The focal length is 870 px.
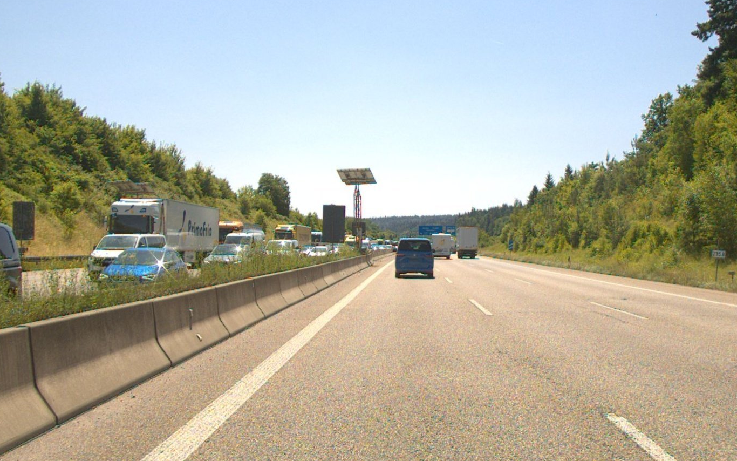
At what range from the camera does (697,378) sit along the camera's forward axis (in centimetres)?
987

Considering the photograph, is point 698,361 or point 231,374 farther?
point 698,361

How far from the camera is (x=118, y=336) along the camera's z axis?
9446 mm

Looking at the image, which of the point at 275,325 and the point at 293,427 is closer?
the point at 293,427

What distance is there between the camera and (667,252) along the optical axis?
56124mm

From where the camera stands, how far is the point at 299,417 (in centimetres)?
766

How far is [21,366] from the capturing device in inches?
281

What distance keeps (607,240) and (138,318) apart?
230 feet

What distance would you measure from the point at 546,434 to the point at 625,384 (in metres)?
2.98

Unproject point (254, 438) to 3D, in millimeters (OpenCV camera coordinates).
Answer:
(-886, 1551, 6890)

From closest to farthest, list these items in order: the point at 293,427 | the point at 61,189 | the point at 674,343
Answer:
1. the point at 293,427
2. the point at 674,343
3. the point at 61,189

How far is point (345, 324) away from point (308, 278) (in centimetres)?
1055

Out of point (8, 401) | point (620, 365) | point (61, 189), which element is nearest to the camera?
point (8, 401)

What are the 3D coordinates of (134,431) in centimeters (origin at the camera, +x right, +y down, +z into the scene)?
(-187, 153, 710)

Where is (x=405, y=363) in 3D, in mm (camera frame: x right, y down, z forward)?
(492, 1643, 11321)

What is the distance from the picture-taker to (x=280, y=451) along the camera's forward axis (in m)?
6.38

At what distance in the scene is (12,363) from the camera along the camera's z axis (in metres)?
7.00

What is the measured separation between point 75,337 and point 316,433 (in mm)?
2688

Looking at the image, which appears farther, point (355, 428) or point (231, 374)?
point (231, 374)

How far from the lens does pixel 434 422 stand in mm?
7455

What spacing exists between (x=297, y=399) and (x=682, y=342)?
769cm

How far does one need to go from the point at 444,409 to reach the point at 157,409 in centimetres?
262

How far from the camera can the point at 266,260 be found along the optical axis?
2241 cm
